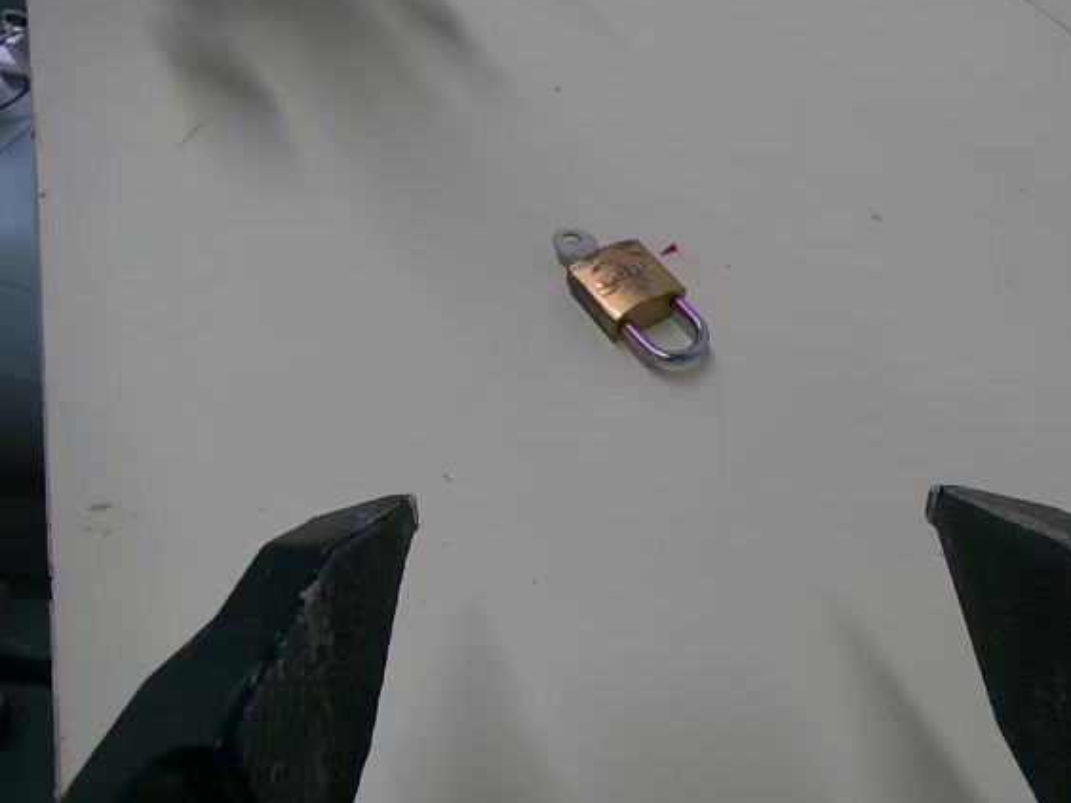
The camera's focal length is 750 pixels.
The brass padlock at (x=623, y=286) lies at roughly 19.5 centimetres from the camera.
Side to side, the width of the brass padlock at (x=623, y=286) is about 2.4 centimetres.
